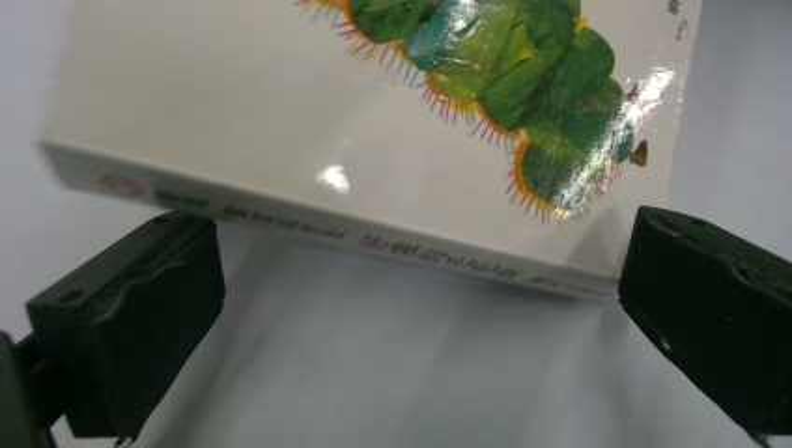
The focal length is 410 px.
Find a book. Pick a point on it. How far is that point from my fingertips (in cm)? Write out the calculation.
Where the fingertips would meet: at (432, 231), depth ~ 11.2 cm
Book: at (281, 120), depth ~ 7.0 cm
Forward = object depth - fingertip depth = 7.0 - 11.2 = -4.2 cm
Right of the fingertips ~ -3.0 cm
Down from the fingertips ~ -2.0 cm
Total distance = sqrt(forward**2 + right**2 + down**2) = sqrt((-4.2)**2 + (-3.0)**2 + (-2.0)**2) = 5.5 cm
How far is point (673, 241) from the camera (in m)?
0.069
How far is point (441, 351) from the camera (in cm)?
10.1
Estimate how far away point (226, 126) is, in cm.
6.7
